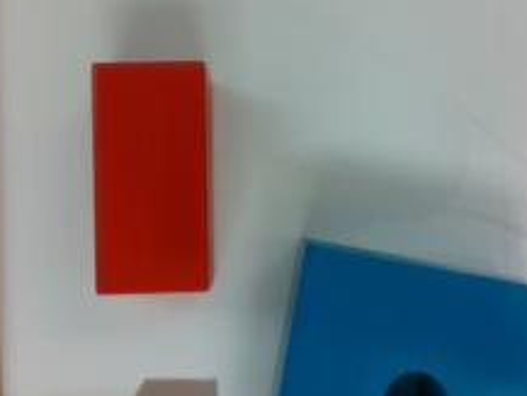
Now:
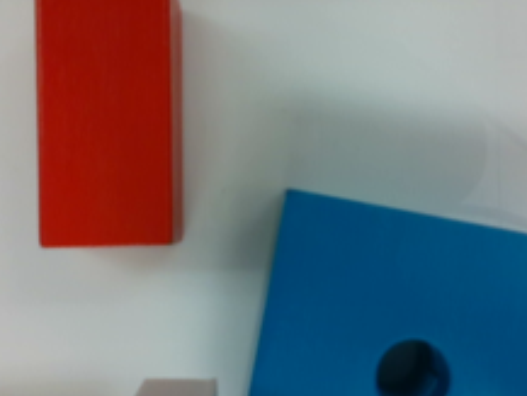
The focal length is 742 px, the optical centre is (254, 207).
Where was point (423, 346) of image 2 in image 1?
[424, 376]
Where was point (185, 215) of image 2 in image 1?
[216, 260]
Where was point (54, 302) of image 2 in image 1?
[103, 337]
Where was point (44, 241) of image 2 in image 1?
[100, 290]
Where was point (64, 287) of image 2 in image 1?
[111, 324]
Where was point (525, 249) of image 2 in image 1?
[510, 294]
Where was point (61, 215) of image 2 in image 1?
[115, 267]
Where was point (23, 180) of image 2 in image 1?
[75, 231]
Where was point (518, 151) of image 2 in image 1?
[505, 203]
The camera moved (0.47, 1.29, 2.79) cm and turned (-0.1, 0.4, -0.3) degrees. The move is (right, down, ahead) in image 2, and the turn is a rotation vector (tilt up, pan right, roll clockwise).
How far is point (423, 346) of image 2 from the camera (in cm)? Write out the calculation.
In image 1: (424, 376)
Lens distortion: small
Corrected for the turn = (424, 376) rotated by (0.1, -0.4, 0.3) degrees = (418, 375)
Disparity in y = 375 - 346 = 29 px
Pixels from centre = 375 - 207 = 168 px
Depth = (focal length * move down - pixels from centre * move ahead) / disparity = (742 * 1.29 - 168 * 2.79) / 29 = (957.18 - 468.72) / 29 = 488.46 / 29 = 16.8 cm
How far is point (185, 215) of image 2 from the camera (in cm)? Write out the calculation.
In image 1: (216, 260)
Lens distortion: small
Corrected for the turn = (216, 260) rotated by (0.1, -0.4, 0.3) degrees = (211, 259)
Disparity in y = 259 - 215 = 44 px
Pixels from centre = 259 - 207 = 52 px
Depth = (focal length * move down - pixels from centre * move ahead) / disparity = (742 * 1.29 - 52 * 2.79) / 44 = (957.18 - 145.08) / 44 = 812.1 / 44 = 18.5 cm
